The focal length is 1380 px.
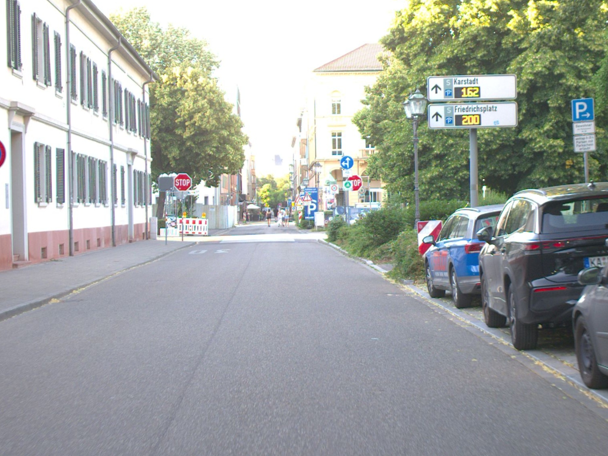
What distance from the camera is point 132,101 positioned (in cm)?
5867

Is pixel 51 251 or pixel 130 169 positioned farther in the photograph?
pixel 130 169

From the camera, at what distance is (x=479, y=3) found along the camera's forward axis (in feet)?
190

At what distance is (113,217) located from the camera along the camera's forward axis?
5154 cm

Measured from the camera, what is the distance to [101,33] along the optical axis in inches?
1926

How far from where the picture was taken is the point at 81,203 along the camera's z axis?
142 ft

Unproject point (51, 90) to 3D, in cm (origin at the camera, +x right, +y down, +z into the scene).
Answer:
(-699, -376, 3812)

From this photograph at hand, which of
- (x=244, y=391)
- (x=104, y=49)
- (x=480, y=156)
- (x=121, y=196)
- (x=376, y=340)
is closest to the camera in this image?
(x=244, y=391)

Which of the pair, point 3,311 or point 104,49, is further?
point 104,49

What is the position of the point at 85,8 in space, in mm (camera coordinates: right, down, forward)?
(-7125, -7111, 44895)

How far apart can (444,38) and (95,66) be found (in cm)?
1947

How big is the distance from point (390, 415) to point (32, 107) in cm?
2656

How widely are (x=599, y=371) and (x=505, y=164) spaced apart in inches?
1850

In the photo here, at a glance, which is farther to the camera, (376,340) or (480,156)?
(480,156)

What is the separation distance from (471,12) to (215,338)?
147ft

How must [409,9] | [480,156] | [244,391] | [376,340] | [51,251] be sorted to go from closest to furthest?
[244,391] < [376,340] < [51,251] < [480,156] < [409,9]

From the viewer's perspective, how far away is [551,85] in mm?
58191

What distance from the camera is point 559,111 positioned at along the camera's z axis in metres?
57.6

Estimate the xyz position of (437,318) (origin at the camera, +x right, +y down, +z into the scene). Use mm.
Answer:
(1781, 1203, 18454)

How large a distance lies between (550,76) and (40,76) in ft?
85.7

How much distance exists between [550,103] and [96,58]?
20.6 m

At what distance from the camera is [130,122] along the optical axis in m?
57.8

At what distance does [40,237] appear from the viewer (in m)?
36.1
